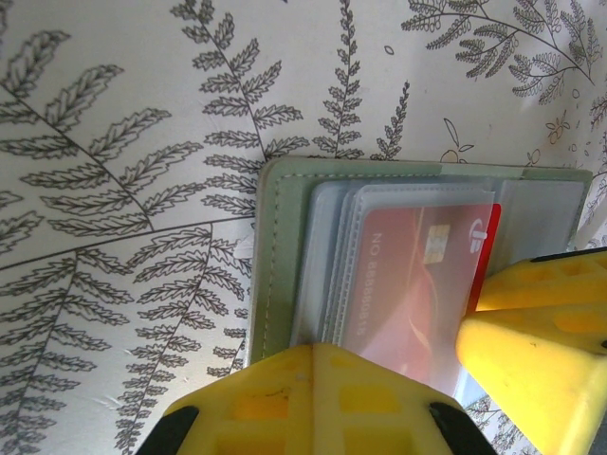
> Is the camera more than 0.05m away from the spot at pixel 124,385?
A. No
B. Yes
B
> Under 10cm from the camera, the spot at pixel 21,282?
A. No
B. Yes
B
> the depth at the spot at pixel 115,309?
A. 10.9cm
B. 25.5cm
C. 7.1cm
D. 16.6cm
C
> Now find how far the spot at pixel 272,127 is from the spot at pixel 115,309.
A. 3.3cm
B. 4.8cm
B
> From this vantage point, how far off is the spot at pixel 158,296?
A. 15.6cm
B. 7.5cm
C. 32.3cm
B
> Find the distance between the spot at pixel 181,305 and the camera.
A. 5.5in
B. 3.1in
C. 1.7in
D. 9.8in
B
